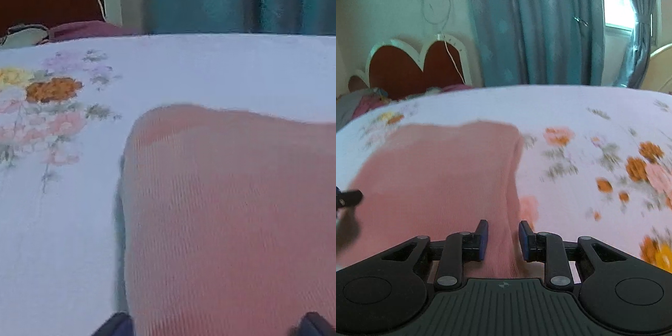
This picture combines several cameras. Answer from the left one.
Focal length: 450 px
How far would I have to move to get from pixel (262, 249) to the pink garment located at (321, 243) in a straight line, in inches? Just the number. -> 1.1
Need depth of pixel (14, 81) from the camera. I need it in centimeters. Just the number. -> 48.0
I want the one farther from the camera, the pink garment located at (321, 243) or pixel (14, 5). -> pixel (14, 5)
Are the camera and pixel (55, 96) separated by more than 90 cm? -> No.
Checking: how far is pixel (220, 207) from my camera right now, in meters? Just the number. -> 0.207
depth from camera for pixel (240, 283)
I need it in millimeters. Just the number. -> 172
